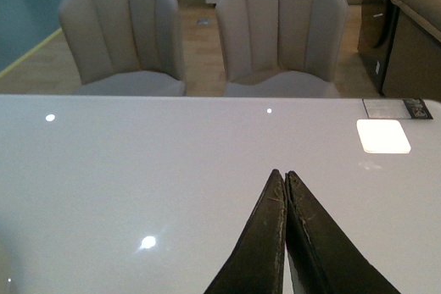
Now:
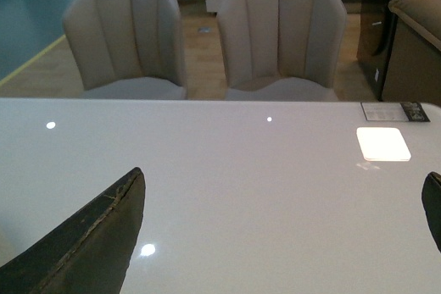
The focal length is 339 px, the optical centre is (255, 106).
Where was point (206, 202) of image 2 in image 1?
[205, 201]
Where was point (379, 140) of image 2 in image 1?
[380, 133]
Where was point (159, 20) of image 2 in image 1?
[157, 13]
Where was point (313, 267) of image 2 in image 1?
hidden
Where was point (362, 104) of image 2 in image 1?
[364, 101]
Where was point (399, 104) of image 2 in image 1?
[401, 101]
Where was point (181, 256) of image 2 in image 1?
[180, 257]
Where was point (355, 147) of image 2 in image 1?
[357, 144]
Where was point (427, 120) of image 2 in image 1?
[430, 118]
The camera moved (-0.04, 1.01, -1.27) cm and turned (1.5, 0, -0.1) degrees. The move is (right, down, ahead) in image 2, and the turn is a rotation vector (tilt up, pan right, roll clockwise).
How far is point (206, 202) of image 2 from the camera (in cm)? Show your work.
In image 1: (205, 201)
Lens distortion: small
With the camera's turn undone = (205, 201) rotated by (-1.5, 0, 0.1) degrees = (204, 211)
Parallax in y = 211 - 202 = 9 px, too small to triangulate
Depth: about 54.2 cm
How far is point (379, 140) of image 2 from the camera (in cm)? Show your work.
In image 1: (380, 133)
Lens distortion: small
With the camera's turn undone = (380, 133) rotated by (-1.5, 0, 0.1) degrees = (380, 142)
Parallax in y = 142 - 140 = 2 px, too small to triangulate
Depth: about 67.5 cm
